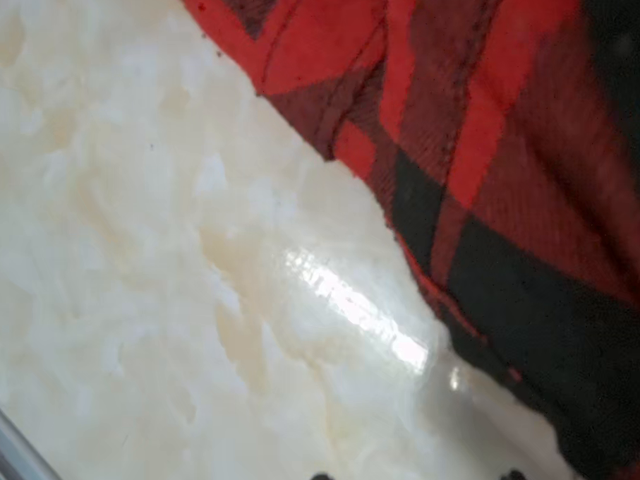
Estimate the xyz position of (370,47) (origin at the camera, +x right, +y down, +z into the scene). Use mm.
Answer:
(11, -36, 94)

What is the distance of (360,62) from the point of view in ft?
0.32

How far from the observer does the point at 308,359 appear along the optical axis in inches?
5.62

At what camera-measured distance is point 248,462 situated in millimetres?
156

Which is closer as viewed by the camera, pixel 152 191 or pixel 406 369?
pixel 406 369

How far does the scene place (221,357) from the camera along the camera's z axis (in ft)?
0.52

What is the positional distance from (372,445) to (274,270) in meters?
0.06

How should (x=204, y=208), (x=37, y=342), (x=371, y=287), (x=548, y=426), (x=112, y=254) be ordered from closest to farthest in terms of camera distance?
(x=548, y=426) < (x=371, y=287) < (x=204, y=208) < (x=112, y=254) < (x=37, y=342)

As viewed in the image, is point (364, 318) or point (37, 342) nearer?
point (364, 318)

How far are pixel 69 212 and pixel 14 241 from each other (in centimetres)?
3.0

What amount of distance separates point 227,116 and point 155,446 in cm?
10.6

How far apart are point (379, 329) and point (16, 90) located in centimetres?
15.7

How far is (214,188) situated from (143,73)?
4.4 centimetres

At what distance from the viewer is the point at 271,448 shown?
0.15 meters

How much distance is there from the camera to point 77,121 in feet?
0.59

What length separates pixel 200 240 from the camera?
159 millimetres

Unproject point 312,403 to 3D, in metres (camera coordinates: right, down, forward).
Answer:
(-0.001, 0.045, 0.143)

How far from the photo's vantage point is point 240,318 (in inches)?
6.05

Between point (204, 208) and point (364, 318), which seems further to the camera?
point (204, 208)

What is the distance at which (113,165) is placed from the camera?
17.4 centimetres

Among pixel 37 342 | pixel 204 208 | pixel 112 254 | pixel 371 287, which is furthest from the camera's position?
pixel 37 342

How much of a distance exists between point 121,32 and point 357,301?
0.373 feet

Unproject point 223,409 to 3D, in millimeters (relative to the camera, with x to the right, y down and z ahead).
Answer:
(-28, 50, 159)
